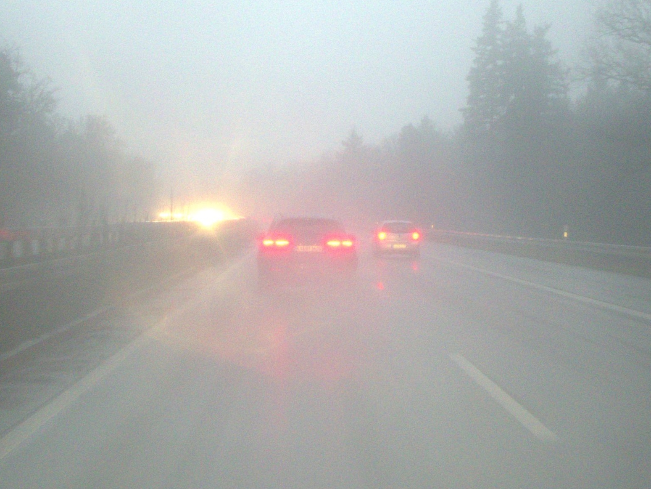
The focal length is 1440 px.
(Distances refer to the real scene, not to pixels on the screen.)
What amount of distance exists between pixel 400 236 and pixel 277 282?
27.2 m

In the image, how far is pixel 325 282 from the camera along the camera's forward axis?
2522cm

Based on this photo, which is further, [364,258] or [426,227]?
[426,227]

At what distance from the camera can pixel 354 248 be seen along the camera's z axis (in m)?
25.3

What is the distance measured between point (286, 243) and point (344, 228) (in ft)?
3.42

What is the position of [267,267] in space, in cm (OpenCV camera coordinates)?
(-102, 40, 2504)

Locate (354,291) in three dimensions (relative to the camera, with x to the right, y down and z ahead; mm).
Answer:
(517, 827, 25298)

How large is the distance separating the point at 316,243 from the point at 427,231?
89.0 ft

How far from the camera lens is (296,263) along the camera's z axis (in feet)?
82.9

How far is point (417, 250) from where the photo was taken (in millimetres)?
52084

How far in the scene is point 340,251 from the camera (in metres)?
25.4

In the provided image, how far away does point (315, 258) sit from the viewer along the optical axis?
2531cm

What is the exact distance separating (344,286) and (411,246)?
27.0 m

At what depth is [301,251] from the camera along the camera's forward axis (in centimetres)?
2532

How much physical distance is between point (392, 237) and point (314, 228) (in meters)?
27.0

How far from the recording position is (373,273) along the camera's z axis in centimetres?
2555

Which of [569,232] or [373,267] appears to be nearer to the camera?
[373,267]

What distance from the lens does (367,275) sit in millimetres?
25374

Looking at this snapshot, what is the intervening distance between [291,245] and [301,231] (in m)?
0.32

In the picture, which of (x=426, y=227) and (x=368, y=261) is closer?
(x=368, y=261)

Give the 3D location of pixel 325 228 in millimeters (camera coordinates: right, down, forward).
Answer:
(-10, -274, 25330)
